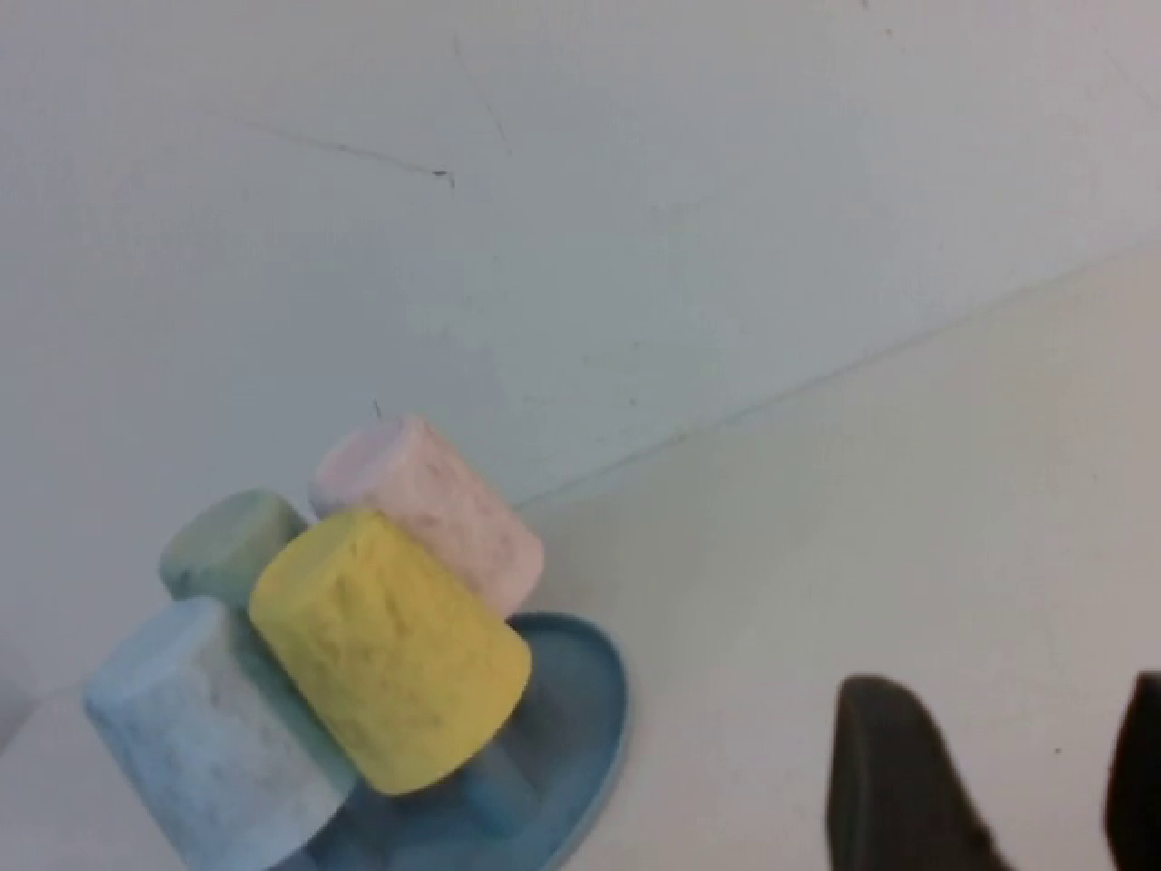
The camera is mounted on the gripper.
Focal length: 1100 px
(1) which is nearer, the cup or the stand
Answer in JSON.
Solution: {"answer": "cup"}
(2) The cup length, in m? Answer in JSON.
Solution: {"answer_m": 0.102}
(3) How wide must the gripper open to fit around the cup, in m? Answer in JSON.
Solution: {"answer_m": 0.068}
